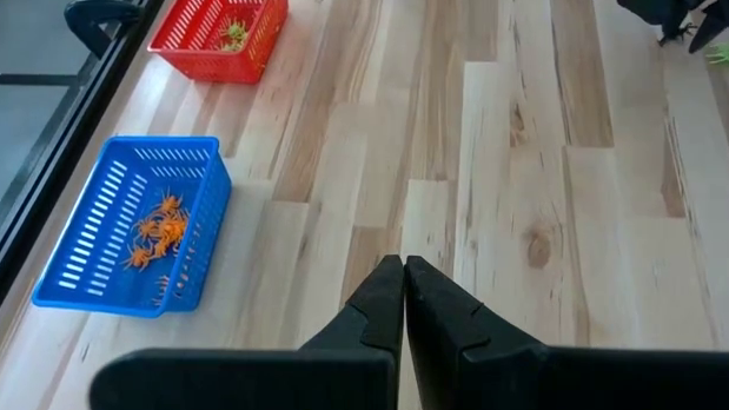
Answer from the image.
Prompt: The point at (237,73) is less than 300 mm from camera, true? Yes or no?
Response: No

Prompt: What distance separates the point at (92,117) from the camera? (Unit: mm) Number only.
Response: 440

Prompt: Taking depth into account, what's the distance between the point at (28,21) and the point at (92,117)? (Unit: mm) Number only.
Response: 2444

Prompt: Depth reading at the point at (28,21)? (Unit: mm) Number only.
Response: 2121

Prompt: Can you tell how far the point at (596,189) is from the camera? (Unit: mm) Number only.
Response: 315

